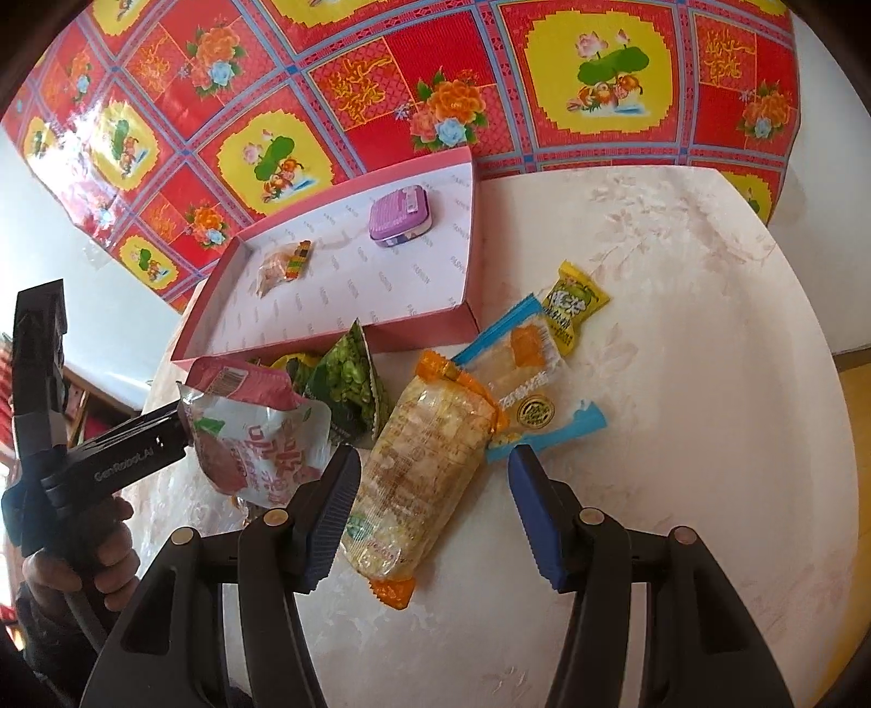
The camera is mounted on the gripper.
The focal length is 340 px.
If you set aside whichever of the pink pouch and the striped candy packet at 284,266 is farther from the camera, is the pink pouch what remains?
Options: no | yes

yes

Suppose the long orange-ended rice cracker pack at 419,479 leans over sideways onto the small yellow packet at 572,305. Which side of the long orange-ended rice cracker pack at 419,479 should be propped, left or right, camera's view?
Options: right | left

right

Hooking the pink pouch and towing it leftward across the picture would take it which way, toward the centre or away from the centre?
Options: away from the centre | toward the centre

away from the centre

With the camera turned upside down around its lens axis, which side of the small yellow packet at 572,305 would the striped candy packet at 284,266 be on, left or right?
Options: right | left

right

